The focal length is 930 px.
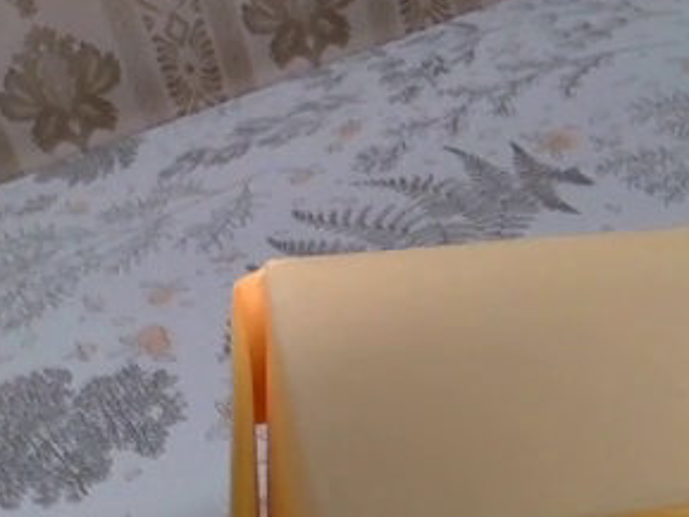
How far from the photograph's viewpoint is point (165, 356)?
1.085 feet

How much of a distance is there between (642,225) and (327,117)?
17.0 cm

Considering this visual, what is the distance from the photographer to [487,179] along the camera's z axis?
38.1 cm

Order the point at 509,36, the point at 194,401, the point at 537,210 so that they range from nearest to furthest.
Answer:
the point at 194,401
the point at 537,210
the point at 509,36

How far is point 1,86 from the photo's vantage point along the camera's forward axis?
1.592 ft

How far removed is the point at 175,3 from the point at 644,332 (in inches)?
17.93

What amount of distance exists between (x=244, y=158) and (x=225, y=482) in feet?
0.655

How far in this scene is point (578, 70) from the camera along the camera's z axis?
17.33 inches

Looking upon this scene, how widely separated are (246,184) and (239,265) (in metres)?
0.062

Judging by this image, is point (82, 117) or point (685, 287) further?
point (82, 117)

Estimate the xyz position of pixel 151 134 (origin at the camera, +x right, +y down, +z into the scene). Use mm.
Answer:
(-101, -64, 480)

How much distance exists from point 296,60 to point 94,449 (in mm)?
302

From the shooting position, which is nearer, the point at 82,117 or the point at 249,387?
the point at 249,387

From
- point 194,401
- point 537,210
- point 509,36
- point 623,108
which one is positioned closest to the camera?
point 194,401

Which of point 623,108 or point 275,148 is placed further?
point 275,148

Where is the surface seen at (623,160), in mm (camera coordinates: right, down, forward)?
(107, -38, 373)

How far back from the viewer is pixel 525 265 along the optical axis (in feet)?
0.286

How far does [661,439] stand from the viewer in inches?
2.90

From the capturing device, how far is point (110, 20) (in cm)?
48.9

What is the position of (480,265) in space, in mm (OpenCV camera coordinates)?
(12, 1, 87)

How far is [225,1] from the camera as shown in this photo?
507 millimetres

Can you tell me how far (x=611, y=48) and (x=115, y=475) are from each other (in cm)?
30.4

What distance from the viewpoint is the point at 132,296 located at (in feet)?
1.197
